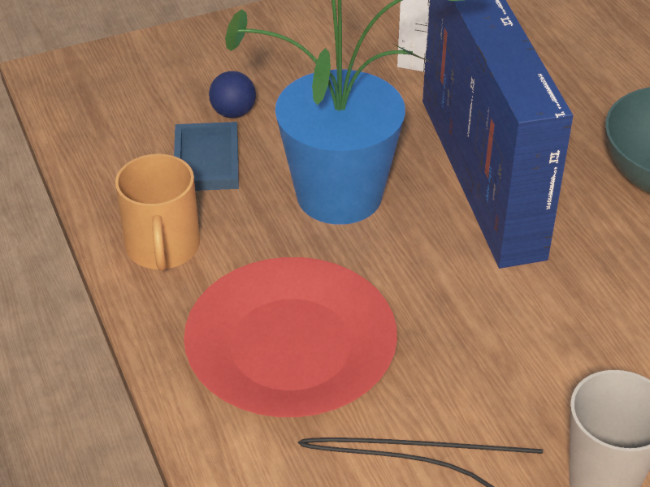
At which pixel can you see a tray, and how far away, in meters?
(210,153), 1.491 meters

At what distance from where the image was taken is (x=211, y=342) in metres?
1.273

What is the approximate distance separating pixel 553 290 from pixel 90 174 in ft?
1.788

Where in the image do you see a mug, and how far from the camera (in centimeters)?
[160,223], 129.5 centimeters

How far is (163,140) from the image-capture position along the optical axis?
1514 mm

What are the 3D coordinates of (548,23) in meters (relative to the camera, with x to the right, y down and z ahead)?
(0.296, -0.291, 1.683)

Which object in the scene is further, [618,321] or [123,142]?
[123,142]

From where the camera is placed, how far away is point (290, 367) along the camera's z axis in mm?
1258

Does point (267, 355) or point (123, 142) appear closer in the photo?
point (267, 355)

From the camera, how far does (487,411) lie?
1.223m

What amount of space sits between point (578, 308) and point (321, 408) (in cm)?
30.6

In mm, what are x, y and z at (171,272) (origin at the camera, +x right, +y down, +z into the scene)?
(-164, 31, 1358)

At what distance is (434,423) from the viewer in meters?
1.214

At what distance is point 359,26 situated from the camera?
5.511 feet

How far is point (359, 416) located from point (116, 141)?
0.498m

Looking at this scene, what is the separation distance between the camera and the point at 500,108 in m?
1.265

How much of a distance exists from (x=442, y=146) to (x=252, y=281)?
1.045 feet

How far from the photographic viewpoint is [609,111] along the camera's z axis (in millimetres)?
1445
